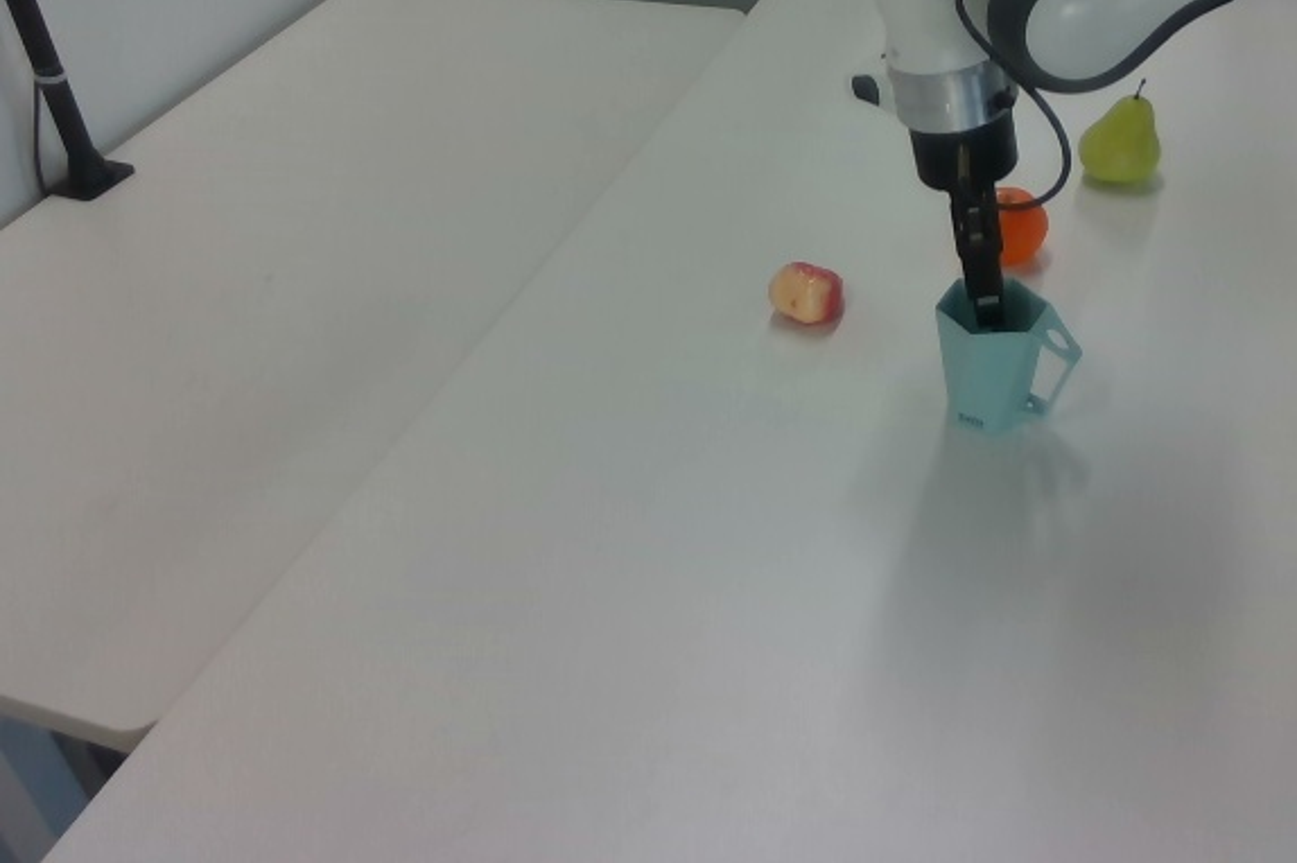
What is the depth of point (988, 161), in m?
0.979
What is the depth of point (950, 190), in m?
0.995
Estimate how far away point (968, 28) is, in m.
0.916
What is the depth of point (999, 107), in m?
0.954
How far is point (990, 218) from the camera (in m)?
1.013
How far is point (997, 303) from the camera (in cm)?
103.7
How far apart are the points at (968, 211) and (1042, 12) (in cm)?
22.0
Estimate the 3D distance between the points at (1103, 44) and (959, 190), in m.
0.202
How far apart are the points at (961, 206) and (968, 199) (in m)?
0.008
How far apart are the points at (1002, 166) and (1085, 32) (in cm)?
19.0
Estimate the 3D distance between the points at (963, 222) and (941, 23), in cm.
15.8
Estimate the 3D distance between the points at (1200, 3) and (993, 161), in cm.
20.9
